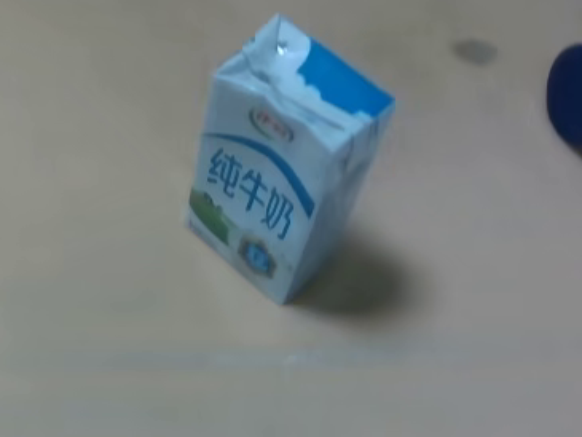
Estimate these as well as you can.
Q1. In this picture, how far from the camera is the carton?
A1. 385mm.

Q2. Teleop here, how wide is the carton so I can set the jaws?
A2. 77mm.

